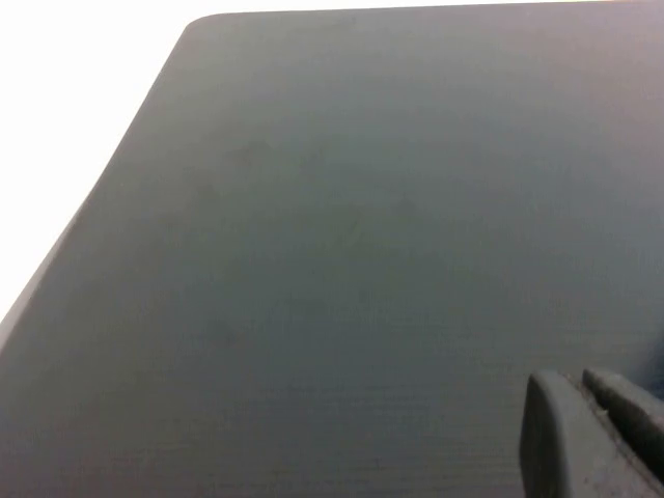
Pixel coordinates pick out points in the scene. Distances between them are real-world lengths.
Length of the straight line joining the point at (360, 251) and the point at (88, 364)? -> 4.9 in
For this image, determine the depth of the point at (156, 243). -> 12.1 in
Estimate how far the point at (156, 243) lies from the point at (112, 211) in the physical scene. -> 1.6 in
Can you tell how far the point at (643, 148) is from the camera? -> 13.8 in
Depth estimate for the point at (342, 267), please. -> 11.1 in
Taking the point at (88, 364) as the closer one, how much farther is the point at (360, 251)? -> 1.7 in
depth of the point at (83, 348) -> 10.0 in
Where along the depth axis is the point at (112, 211), counting from the camera? -> 13.0 in
